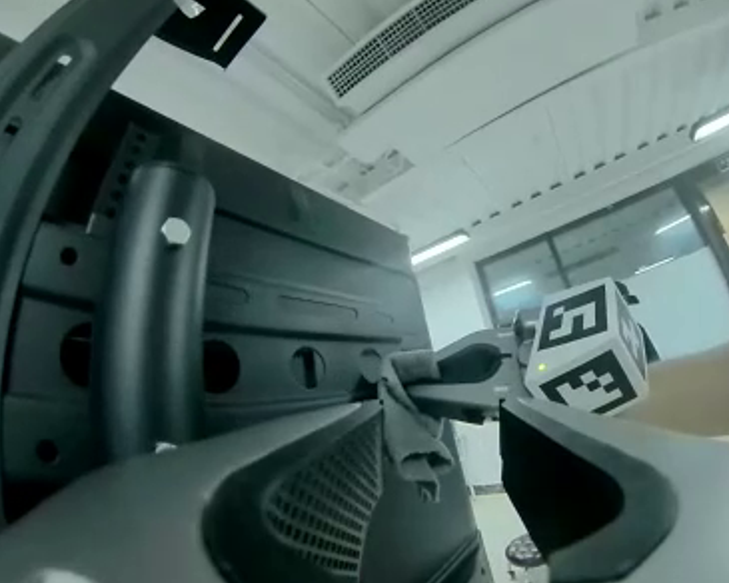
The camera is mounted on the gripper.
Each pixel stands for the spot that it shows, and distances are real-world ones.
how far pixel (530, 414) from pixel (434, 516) 39.2 cm
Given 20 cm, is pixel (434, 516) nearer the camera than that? nope
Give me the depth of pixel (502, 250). 352.7 cm
